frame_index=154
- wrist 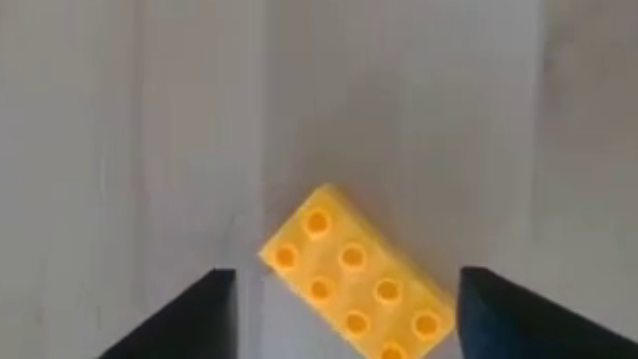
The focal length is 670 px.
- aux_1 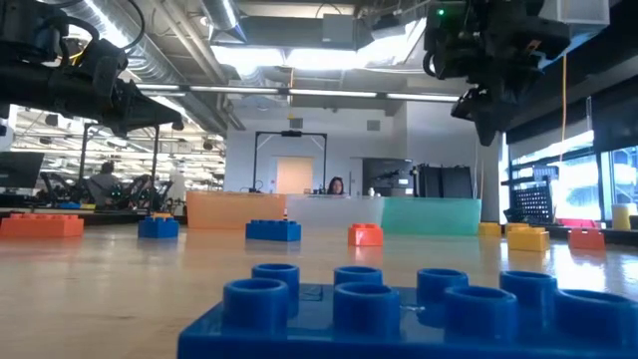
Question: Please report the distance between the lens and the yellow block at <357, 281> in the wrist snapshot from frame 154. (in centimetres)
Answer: 22.4

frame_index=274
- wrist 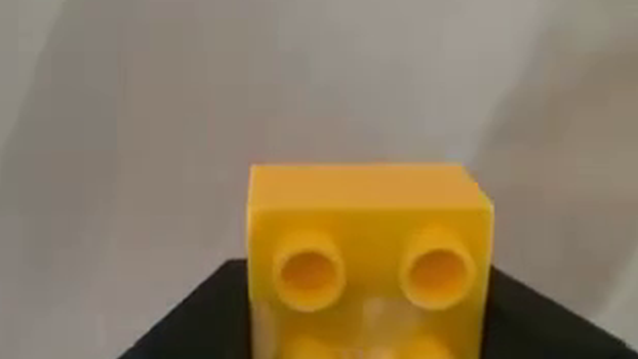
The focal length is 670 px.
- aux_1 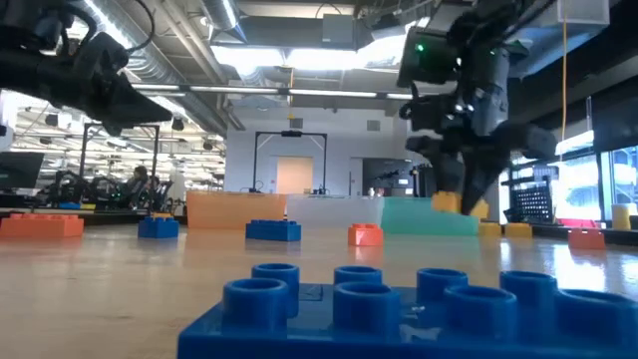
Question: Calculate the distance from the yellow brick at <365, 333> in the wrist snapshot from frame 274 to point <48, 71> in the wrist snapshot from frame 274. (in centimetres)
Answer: 8.8

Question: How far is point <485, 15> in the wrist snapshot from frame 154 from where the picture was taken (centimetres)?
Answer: 22.5

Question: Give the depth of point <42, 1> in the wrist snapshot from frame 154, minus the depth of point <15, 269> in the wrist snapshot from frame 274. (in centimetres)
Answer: 11.1

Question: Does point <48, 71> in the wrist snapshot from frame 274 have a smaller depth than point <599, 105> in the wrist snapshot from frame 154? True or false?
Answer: true

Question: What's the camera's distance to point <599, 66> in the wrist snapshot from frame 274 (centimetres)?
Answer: 15.9

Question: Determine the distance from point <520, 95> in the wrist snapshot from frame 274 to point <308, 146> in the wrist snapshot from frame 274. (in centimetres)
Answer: 5.1

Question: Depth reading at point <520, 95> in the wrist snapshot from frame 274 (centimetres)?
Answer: 15.6

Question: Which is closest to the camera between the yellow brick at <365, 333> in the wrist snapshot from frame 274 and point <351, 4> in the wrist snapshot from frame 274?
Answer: yellow brick at <365, 333> in the wrist snapshot from frame 274

